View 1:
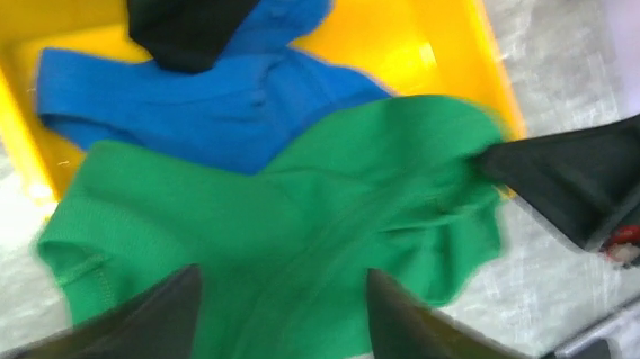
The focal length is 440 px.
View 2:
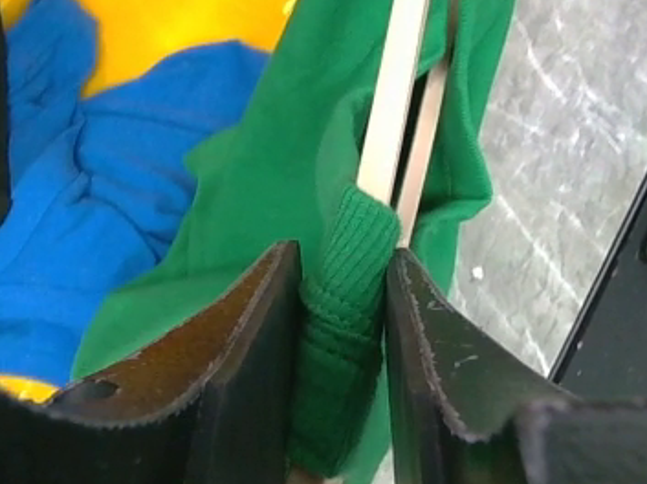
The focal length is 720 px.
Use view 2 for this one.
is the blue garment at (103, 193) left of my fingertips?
Yes.
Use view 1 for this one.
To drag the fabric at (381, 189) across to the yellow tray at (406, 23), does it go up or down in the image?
Up.
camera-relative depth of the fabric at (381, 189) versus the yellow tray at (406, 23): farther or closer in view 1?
Closer.
